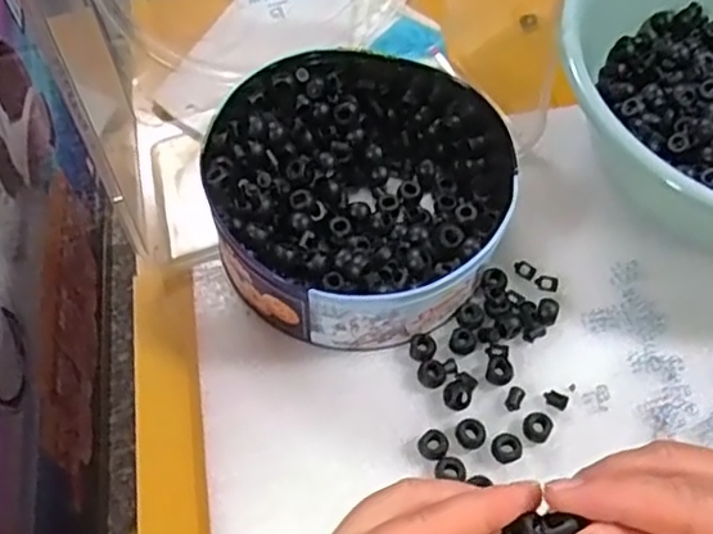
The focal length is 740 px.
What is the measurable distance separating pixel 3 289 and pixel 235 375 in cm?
31.7

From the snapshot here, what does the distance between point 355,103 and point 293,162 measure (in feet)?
0.20

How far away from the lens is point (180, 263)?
1.620ft

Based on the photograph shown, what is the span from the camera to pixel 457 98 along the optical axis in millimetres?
495

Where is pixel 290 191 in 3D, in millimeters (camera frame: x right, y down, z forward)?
(-40, -46, 457)

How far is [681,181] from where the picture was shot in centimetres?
41.7

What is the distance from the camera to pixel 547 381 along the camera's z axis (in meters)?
0.45

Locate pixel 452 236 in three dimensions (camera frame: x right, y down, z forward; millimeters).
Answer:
(57, -18, 437)

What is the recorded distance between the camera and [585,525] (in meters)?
0.24

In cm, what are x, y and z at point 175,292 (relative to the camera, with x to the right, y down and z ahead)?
(-11.9, 1.6, 48.7)

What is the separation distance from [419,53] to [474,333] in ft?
0.81

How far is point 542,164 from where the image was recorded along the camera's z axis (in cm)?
52.4

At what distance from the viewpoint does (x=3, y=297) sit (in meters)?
0.66

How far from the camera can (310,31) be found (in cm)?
60.3

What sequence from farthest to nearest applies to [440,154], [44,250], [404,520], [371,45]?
[44,250] > [371,45] > [440,154] > [404,520]

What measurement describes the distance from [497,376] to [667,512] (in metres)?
0.21

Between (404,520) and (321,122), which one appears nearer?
(404,520)

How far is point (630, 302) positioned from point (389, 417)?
0.554 feet

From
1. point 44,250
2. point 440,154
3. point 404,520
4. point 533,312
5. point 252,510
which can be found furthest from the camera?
point 44,250

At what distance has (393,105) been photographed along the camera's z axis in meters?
0.50

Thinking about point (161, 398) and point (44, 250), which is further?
point (44, 250)

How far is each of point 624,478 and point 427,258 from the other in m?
0.21

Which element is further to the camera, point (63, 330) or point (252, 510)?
point (63, 330)
